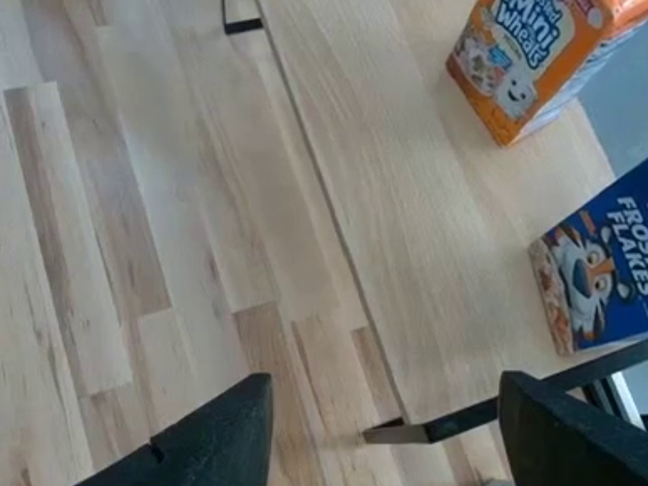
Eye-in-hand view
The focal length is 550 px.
The direction the orange-red cardboard cereal box near (538, 42) must move sideways to be horizontally centred in the image is left.
best vertical move in the frame to get away from the orange-red cardboard cereal box near (538, 42): down
